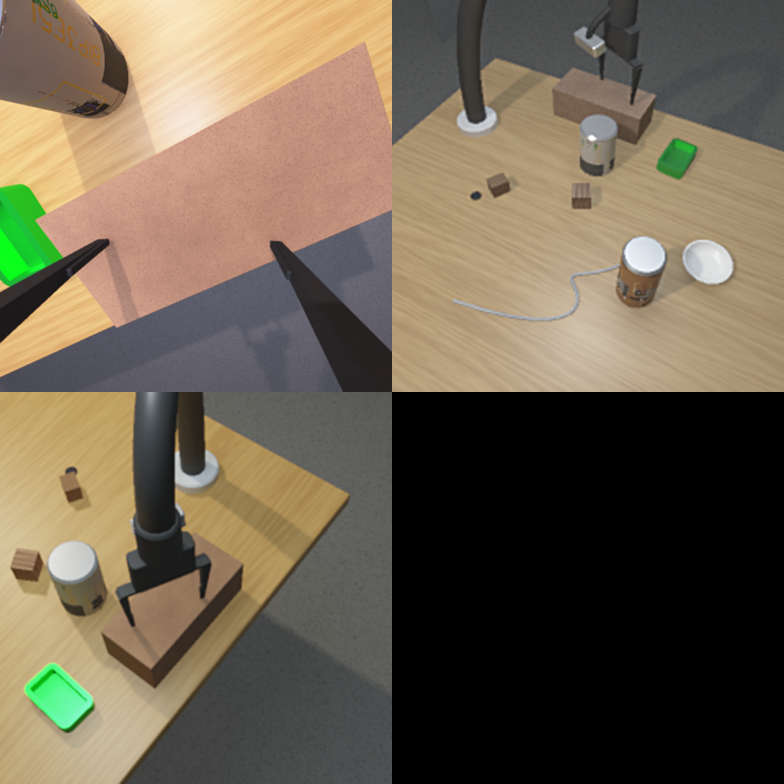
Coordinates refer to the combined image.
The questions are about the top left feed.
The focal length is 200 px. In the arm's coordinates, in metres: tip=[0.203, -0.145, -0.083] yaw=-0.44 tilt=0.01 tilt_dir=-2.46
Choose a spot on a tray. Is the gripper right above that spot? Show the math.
Tray: at (5, 234)
Going straight down, the gripper lands at: (189, 240)
Offset right in the picture ≈ -0.208 m
Offset up in the picture ≈ -0.032 m (as if seen from straight overhead; perspective puts the point's pixel above the landing spot)
Picture right, in the arm's axes = (cos(yaw), sin(yaw)) = (cos(-0.44), sin(-0.44)) = (0.905, -0.426)
Picture up, in the arm's axes = (-sin(yaw), cos(yaw)) = (0.426, 0.905)
Move = offset right * picture right + offset up * picture up = -0.208 * (0.905, -0.426) + (-0.032) * (0.426, 0.905) = (-0.202, 0.060) m
Target = tip + move = (0.203, -0.145) + (-0.202, 0.060) = (0.001, -0.085) m
Length of the move = sqrt((-0.202)^2 + 0.060^2) = 0.211 m
Lined up (within 0.02 m)? 0.211 >= 0.02, so no
